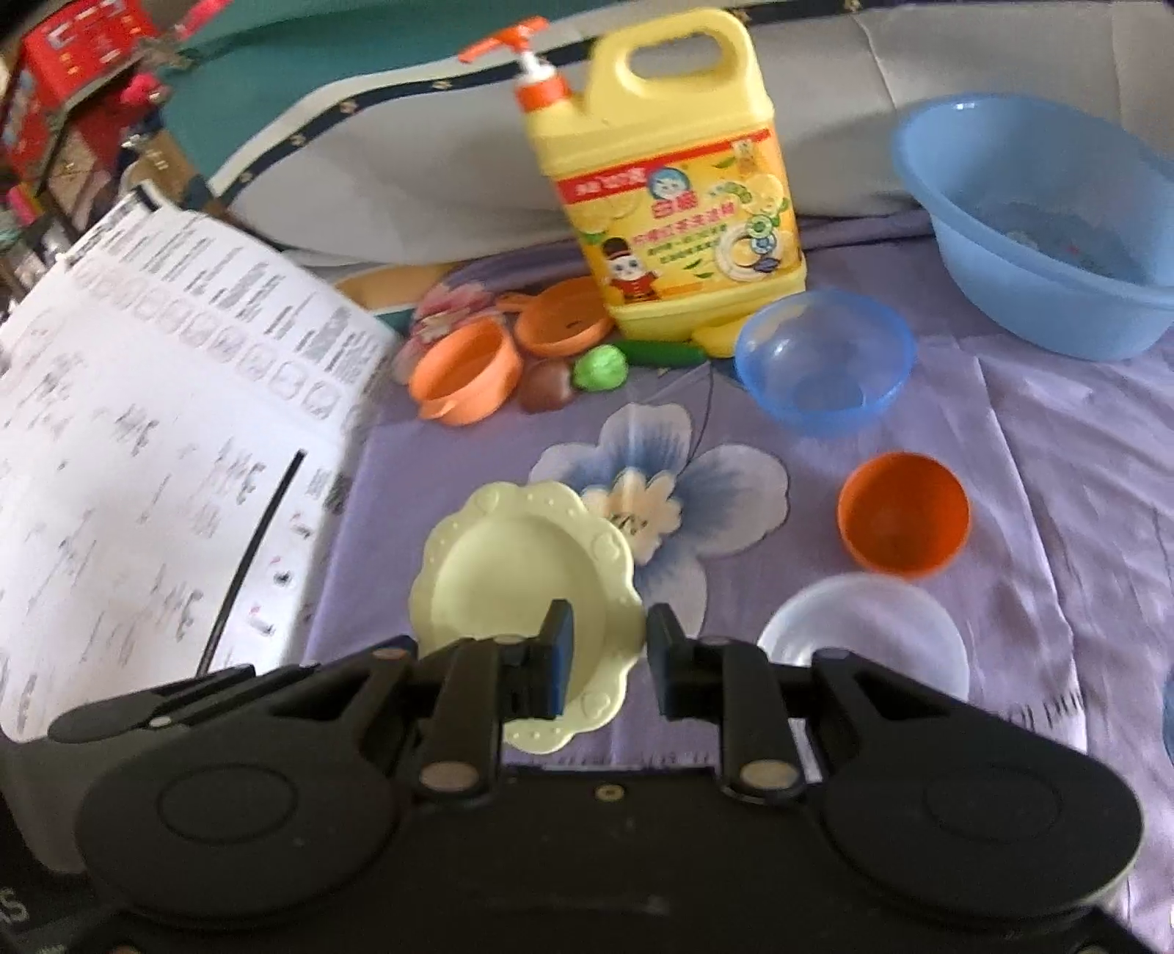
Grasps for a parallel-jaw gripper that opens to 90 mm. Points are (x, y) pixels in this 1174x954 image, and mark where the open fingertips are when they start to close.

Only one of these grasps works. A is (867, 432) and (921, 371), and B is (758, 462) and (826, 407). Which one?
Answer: B

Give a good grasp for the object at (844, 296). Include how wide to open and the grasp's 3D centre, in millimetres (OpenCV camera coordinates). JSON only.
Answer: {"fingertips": [[851, 382], [941, 420]], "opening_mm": 61, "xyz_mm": [169, -49, 285]}

